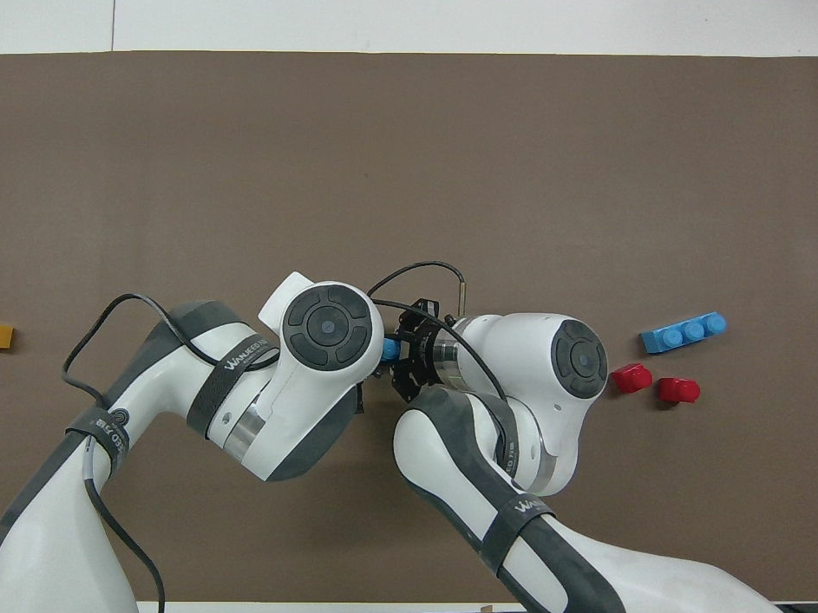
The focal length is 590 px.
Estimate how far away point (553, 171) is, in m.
0.881
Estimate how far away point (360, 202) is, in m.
0.878
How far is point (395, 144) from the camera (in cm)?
88.3
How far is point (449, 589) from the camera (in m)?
0.813
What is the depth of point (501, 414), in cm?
52.8
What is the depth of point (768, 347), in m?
0.848
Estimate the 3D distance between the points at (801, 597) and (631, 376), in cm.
38.5
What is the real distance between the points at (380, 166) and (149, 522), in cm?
60.1
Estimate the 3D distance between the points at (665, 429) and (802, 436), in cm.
19.4
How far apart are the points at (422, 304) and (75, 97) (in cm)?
60.7
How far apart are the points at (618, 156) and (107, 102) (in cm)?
76.5
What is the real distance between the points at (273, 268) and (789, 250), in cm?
75.1
